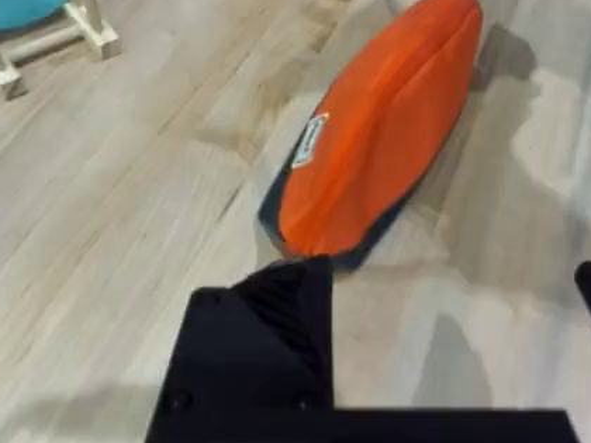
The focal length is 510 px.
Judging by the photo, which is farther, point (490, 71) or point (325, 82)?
point (490, 71)

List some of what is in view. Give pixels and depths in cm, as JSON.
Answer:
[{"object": "bag", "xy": [372, 127], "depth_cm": 27.6}]

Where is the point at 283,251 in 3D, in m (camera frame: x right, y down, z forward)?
(-0.007, 0.019, 0.334)

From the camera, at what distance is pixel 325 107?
31.8 centimetres

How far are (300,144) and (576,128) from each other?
255 mm

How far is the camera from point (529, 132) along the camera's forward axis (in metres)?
0.412

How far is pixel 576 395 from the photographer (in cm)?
32.7

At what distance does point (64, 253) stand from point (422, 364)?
0.228 metres

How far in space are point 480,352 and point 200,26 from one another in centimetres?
31.2

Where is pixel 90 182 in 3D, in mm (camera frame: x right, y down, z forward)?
(-128, -25, 333)

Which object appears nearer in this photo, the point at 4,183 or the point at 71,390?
the point at 71,390

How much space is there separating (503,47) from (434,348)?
285 mm

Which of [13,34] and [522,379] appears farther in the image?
[13,34]

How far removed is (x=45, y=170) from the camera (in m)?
0.332

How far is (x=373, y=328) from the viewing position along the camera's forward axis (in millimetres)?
324

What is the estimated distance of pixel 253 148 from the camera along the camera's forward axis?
36.2 centimetres

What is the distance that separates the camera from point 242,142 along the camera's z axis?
36.3 cm

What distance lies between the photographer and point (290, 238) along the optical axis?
0.306m
